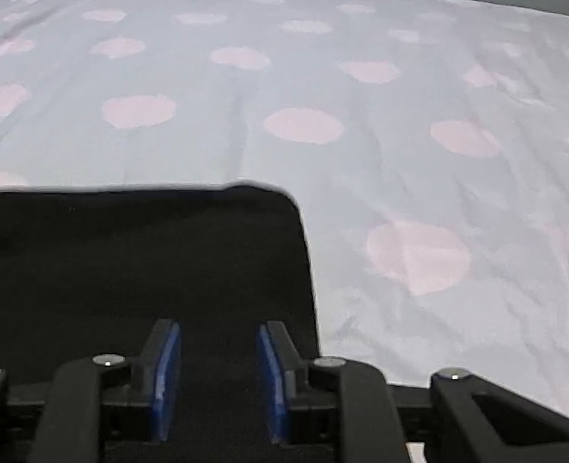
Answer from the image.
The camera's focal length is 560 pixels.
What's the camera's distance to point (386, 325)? 31.3 centimetres
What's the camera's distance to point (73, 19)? 77.0 centimetres
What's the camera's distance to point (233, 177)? 43.0 centimetres
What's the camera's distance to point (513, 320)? 32.0 centimetres
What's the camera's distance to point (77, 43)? 66.7 centimetres
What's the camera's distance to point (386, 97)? 57.9 centimetres
